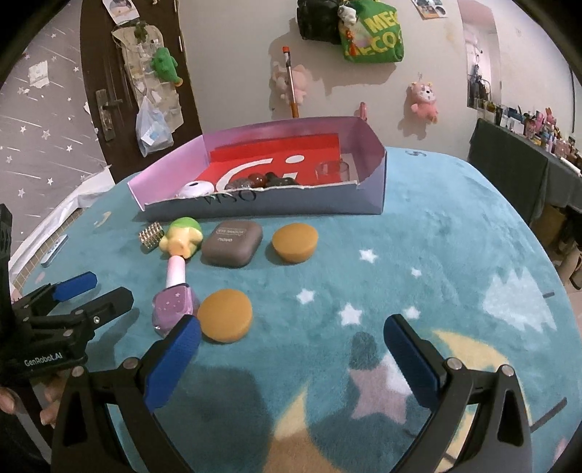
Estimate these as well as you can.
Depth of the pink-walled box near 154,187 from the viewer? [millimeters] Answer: Around 282 millimeters.
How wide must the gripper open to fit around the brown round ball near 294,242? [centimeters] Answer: I'd estimate 3.7 centimeters.
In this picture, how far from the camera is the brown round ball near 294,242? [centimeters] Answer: The brown round ball near 294,242 sits about 17.6 centimeters away.
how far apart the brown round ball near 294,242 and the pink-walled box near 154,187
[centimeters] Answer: Looks like 25.1 centimeters.
